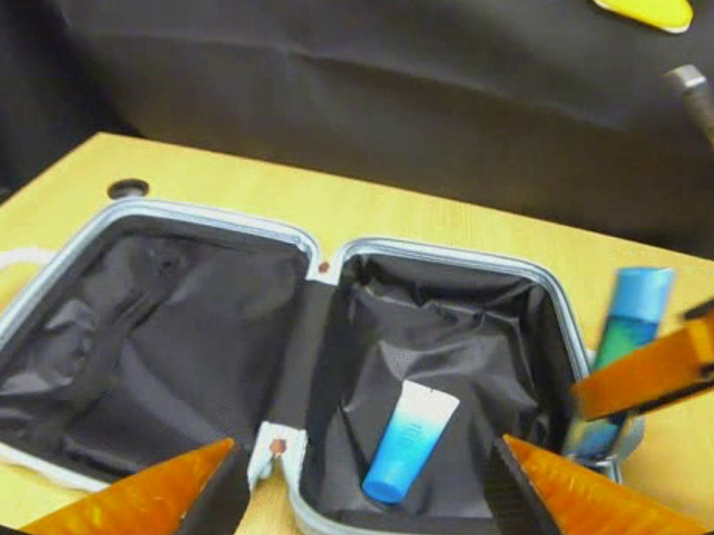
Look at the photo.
Measured from the camera, the suitcase at pixel x=11, y=332 is 288mm away.
As the crow flies, the surface at x=140, y=492 to the suitcase at pixel x=11, y=332 is 265mm.
Seen from the camera, the blue cap at pixel x=408, y=438 lies at a depth of 323mm.
Taking depth into account, the blue cap at pixel x=408, y=438 and the surface at x=599, y=304 are 353mm apart.
